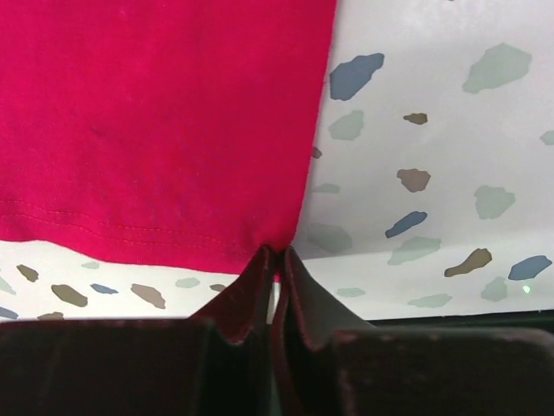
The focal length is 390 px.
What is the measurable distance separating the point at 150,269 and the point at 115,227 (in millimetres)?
29

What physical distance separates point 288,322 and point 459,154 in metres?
0.072

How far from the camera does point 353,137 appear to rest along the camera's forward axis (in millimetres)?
112

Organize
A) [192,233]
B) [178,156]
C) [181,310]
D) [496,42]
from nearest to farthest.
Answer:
[496,42]
[178,156]
[192,233]
[181,310]

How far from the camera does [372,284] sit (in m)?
0.160

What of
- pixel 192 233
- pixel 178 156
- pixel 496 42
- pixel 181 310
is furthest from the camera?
pixel 181 310

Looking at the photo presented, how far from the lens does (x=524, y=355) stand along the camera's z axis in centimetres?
3.1

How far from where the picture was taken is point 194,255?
152 millimetres

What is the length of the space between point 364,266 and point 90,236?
10.5cm

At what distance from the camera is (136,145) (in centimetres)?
11.9

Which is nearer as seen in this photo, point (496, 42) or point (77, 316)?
point (496, 42)

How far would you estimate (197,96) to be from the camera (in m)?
0.105

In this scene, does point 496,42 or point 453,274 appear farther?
point 453,274

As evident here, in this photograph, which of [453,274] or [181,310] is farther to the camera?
[181,310]

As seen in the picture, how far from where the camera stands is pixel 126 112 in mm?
111

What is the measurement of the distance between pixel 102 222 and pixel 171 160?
1.67 inches

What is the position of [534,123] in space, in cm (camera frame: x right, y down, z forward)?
(6.9, -2.3, 10.4)

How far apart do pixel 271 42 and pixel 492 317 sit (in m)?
0.149

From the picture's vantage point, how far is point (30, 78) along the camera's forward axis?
0.106 metres

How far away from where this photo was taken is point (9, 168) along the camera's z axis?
0.421ft

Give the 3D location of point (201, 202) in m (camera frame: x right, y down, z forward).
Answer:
(-0.025, -0.002, 0.132)

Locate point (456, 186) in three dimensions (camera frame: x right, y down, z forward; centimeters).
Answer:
(5.6, -0.7, 12.1)

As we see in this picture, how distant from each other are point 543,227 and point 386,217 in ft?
0.173
